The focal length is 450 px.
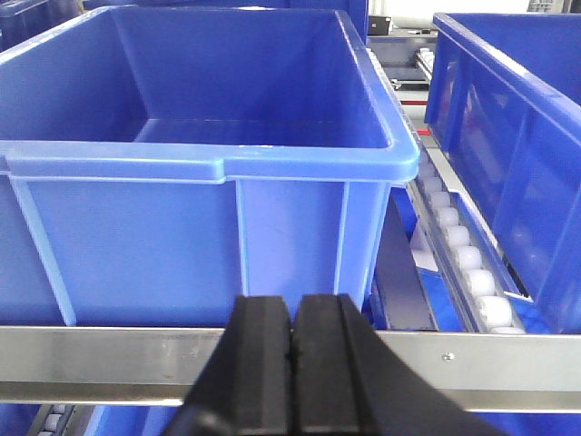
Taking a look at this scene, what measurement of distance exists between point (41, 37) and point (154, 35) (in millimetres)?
210

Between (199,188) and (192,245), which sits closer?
(199,188)

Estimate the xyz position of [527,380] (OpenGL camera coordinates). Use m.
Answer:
(0.193, -0.144, -0.369)

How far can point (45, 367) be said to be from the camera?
36.5 centimetres

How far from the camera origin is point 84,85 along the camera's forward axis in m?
0.556

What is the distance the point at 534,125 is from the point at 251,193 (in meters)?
0.263

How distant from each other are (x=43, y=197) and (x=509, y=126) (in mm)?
404

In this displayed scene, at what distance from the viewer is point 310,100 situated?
2.324 ft

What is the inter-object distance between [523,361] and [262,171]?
0.264m

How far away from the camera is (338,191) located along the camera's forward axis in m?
0.280

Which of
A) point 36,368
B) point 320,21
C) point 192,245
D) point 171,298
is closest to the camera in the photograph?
point 192,245

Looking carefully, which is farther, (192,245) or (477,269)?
(477,269)

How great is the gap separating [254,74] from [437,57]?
27.3 cm

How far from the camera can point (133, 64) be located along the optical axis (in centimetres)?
68.3

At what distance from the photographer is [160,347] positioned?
355mm

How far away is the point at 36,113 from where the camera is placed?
454 millimetres

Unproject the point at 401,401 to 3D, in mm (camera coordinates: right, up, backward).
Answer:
(18, -31, -72)

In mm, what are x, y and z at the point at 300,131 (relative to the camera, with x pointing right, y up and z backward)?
(16, 112, -696)

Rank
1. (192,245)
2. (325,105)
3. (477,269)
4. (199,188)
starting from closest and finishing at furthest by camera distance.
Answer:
1. (199,188)
2. (192,245)
3. (477,269)
4. (325,105)

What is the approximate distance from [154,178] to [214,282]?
10.4cm

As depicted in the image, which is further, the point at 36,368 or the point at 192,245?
the point at 36,368

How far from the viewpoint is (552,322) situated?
0.371m

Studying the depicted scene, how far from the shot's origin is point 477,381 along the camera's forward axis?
37.1 cm
